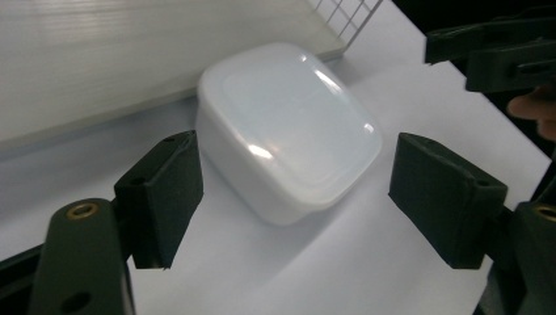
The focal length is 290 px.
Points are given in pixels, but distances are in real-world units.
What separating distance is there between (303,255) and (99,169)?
160 millimetres

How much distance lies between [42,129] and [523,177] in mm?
544

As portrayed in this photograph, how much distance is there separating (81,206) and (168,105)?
18.3cm

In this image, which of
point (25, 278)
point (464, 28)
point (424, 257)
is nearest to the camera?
point (25, 278)

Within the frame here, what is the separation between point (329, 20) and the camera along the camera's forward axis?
374 mm

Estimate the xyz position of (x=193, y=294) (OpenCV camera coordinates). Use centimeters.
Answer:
(-5.4, 8.7, 18.0)

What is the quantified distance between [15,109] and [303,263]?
0.22 m

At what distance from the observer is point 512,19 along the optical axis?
8.00 inches

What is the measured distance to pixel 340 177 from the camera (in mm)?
187

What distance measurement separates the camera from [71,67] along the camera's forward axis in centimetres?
20.9

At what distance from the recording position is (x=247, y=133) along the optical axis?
176 mm

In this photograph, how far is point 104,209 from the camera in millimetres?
69

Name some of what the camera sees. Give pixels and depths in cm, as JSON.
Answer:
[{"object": "white lidded container", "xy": [289, 125], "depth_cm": 19.2}]

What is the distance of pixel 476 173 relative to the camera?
0.08 metres

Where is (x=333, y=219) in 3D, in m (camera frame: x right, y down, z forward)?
(0.048, 0.054, 0.247)

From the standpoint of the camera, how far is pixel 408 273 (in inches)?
9.87

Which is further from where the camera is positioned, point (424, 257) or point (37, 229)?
point (424, 257)

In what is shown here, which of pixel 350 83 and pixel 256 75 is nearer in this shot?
pixel 256 75
